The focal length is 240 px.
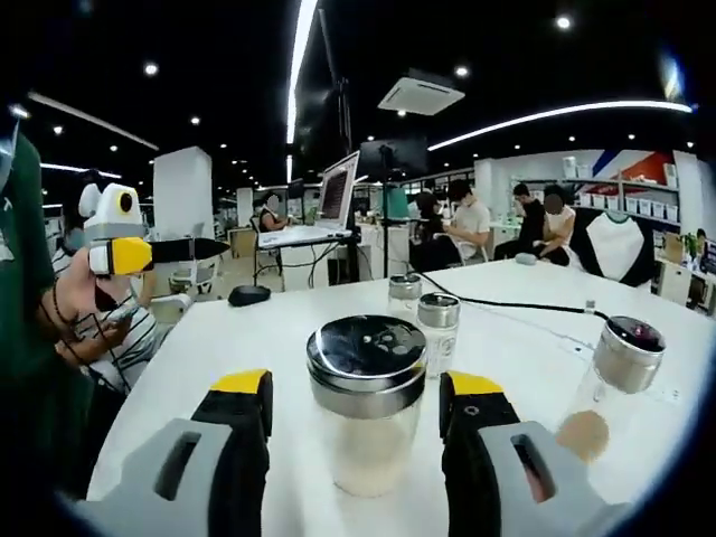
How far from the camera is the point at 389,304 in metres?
0.310

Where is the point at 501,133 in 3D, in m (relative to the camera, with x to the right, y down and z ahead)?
(3.125, -2.877, 3.742)

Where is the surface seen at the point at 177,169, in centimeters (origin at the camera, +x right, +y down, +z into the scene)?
(-303.6, -166.9, 289.3)

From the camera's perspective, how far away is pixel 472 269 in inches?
26.75

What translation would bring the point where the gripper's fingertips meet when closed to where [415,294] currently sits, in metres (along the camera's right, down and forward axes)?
(0.064, -0.021, 0.162)

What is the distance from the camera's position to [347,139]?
0.753 metres

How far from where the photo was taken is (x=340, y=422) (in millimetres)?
84

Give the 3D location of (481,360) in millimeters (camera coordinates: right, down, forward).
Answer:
(155, 115, 245)

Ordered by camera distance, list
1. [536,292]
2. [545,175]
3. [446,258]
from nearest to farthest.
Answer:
[536,292] < [446,258] < [545,175]

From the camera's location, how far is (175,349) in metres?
0.266

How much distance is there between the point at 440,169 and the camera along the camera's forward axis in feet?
17.909

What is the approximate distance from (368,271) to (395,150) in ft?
3.565

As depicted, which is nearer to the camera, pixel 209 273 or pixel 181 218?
pixel 209 273

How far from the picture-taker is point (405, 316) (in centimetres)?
29.4

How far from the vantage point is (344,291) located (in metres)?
0.538

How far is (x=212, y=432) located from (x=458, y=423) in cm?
7.6

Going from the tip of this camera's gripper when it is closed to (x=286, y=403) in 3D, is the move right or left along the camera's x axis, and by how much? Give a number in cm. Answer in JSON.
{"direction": "left", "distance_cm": 8.0}

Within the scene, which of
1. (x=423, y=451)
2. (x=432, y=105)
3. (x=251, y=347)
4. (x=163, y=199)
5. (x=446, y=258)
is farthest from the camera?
(x=163, y=199)

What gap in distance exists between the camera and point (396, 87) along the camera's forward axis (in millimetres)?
2193

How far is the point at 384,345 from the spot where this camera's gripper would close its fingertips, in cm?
4.0

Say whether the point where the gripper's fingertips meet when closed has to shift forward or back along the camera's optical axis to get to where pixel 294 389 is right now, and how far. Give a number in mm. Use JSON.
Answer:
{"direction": "forward", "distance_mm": 94}

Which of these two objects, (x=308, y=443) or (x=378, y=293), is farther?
(x=378, y=293)

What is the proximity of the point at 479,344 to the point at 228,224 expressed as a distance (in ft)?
18.926

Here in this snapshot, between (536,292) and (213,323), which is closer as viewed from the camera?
(213,323)

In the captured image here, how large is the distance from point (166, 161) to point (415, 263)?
4213 millimetres

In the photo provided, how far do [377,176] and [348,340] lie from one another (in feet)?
6.224

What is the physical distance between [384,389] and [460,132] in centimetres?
494.9
